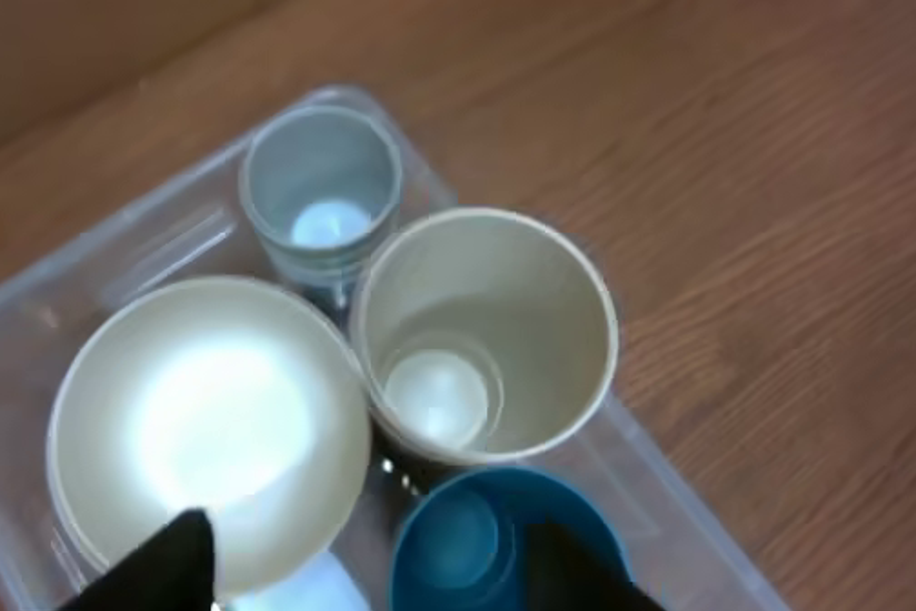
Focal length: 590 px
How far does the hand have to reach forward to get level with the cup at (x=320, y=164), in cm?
Estimated 24.7 cm.
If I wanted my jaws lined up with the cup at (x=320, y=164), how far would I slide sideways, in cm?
Looks like 2.8 cm left.
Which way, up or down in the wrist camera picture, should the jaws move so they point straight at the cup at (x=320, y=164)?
It has to go up to point at the cup at (x=320, y=164).
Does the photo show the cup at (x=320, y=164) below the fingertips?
No.
